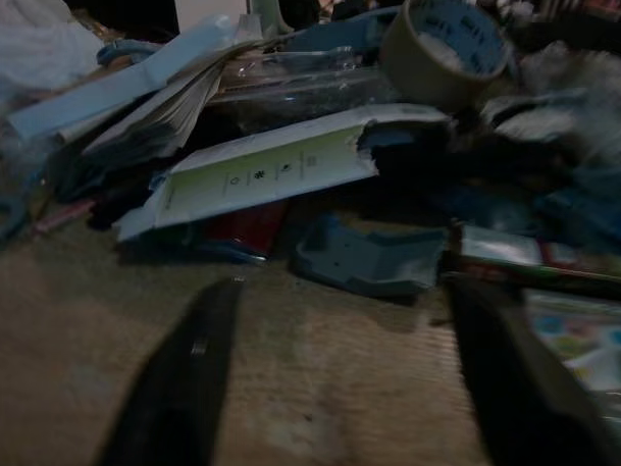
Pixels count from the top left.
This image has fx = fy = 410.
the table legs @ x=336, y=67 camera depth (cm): no table legs visible
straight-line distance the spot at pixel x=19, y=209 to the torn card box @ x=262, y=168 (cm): 15
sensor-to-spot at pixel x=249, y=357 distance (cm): 17
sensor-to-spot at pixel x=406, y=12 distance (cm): 23
